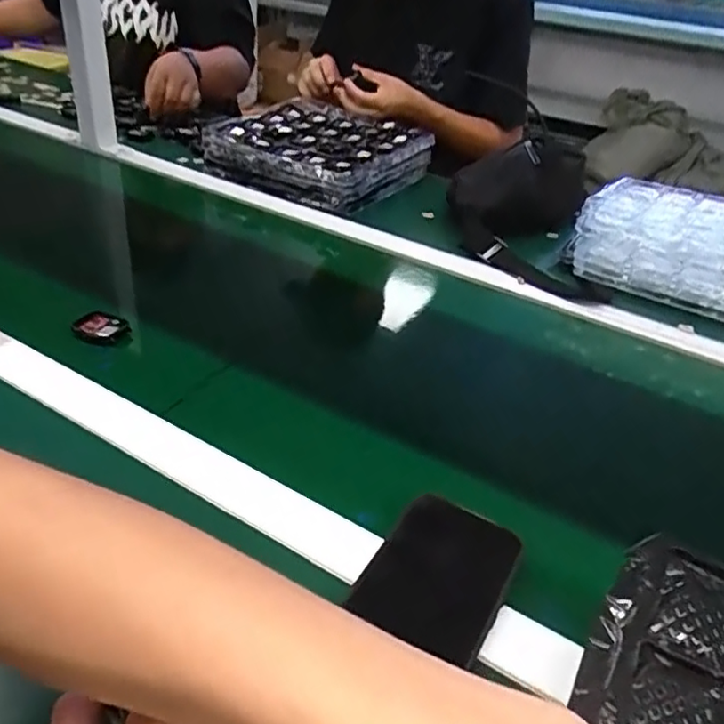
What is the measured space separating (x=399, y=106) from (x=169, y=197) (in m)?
0.432

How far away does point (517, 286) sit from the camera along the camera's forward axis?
0.751 metres

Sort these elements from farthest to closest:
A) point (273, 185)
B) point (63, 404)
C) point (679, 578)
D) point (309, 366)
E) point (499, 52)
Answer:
point (309, 366) > point (499, 52) > point (273, 185) > point (63, 404) > point (679, 578)

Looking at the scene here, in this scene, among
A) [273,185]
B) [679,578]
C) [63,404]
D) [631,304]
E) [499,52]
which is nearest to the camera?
[679,578]

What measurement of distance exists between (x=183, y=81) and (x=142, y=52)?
1.348 ft

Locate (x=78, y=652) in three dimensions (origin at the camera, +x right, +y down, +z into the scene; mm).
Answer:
(-88, 90, 193)

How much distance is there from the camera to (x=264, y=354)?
181.5 cm

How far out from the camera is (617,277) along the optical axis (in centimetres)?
70.1

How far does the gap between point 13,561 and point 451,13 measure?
46.35 inches

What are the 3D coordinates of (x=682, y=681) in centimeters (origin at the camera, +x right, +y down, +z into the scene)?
(14.6, 14.6, 28.5)

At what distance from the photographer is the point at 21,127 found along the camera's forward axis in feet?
3.878

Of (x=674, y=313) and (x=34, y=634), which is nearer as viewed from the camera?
(x=34, y=634)

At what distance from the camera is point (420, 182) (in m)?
1.066

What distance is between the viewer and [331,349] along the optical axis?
70.79 inches

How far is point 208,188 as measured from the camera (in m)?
0.947

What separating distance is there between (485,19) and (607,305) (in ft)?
2.367

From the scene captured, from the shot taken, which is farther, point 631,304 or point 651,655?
point 631,304

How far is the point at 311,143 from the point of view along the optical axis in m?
0.934

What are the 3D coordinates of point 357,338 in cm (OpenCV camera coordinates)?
(-1.1, -6.6, 174.9)

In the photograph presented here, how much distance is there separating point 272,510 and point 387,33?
923 mm

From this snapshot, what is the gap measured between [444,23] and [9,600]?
1.179 metres

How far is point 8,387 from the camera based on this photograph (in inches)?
20.12

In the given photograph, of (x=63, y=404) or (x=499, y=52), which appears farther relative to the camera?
(x=499, y=52)
